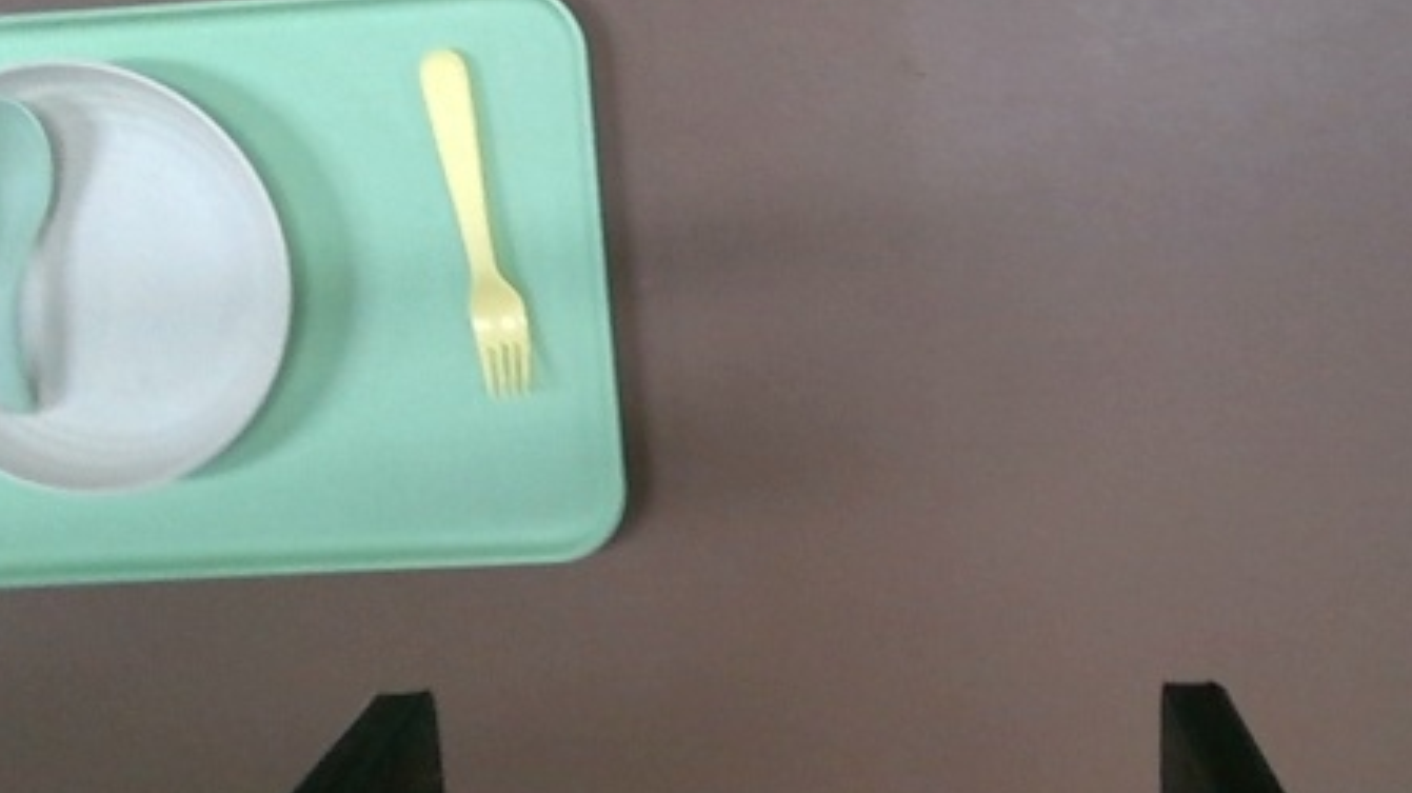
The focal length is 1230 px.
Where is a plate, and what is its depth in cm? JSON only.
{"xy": [153, 304], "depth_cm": 56.6}
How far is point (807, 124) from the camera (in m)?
0.547
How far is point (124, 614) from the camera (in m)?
0.590
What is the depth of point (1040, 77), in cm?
54.0
